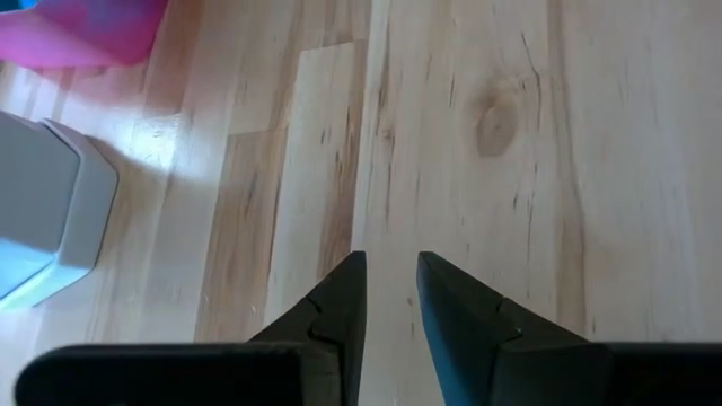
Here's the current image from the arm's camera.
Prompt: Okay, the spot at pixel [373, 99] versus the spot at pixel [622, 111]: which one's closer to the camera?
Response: The spot at pixel [622, 111]

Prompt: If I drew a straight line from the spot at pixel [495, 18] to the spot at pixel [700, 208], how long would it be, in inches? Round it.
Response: 5 inches

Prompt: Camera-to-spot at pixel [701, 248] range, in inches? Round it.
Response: 5 inches

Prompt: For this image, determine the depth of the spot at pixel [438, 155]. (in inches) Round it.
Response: 7 inches

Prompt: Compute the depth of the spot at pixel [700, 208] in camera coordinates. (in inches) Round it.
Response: 5 inches

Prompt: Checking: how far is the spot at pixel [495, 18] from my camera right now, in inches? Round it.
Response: 7 inches

